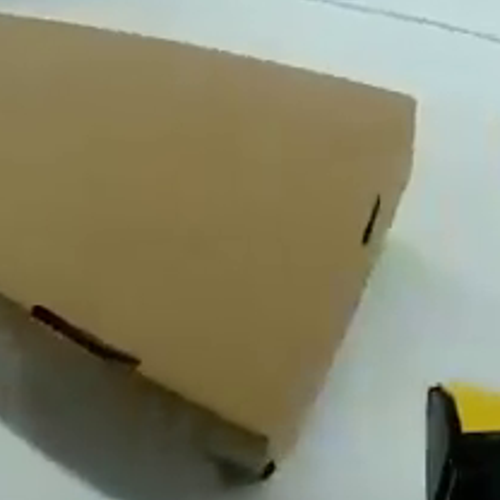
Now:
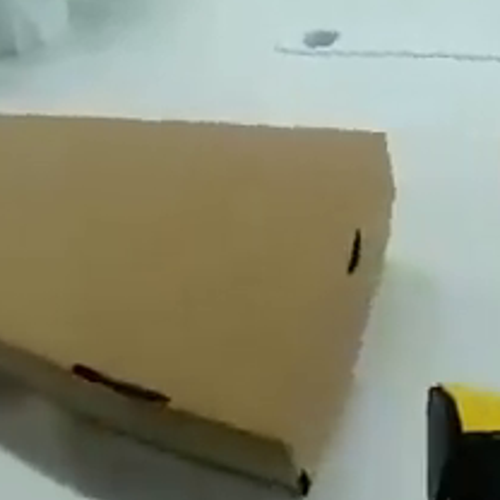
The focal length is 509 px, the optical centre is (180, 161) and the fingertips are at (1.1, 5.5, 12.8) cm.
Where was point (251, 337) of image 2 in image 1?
[246, 304]
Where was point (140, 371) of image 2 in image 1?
[109, 324]
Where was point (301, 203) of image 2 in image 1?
[319, 156]
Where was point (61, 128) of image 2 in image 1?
[58, 35]
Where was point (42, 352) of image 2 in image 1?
[1, 286]
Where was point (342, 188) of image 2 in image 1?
[364, 148]
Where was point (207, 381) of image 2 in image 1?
[182, 346]
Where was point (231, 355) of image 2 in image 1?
[222, 322]
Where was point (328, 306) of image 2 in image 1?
[326, 278]
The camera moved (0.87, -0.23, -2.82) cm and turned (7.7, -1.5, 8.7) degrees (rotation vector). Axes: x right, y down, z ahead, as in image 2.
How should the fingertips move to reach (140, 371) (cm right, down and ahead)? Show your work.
In image 1: (109, 324)
Lens distortion: too large to triangulate
Depth by eye ≈ 16.3 cm
Right of the camera ≈ -1.4 cm
Down from the camera ≈ 7.2 cm
Offset = (right, down, depth) − fingertips = (-1.4, 7.2, 16.3) − (1.1, 5.5, 12.8) = (-2.5, 1.7, 3.5) cm
Is that point where the fingertips would close? no
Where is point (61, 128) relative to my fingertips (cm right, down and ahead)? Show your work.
In image 1: (58, 35)
Lens distortion: small
With the camera's turn undone = (58, 35) rotated by (-7.7, 1.5, -8.7) degrees = (62, 124)
Parallax in y = 124 − 128 = -4 px, too small to triangulate
Depth by eye ≈ 30.8 cm
Right of the camera ≈ -7.4 cm
Down from the camera ≈ -2.1 cm
Offset = (right, down, depth) − fingertips = (-7.4, -2.1, 30.8) − (1.1, 5.5, 12.8) = (-8.5, -7.6, 18.0) cm
Is that point where the fingertips would close? no
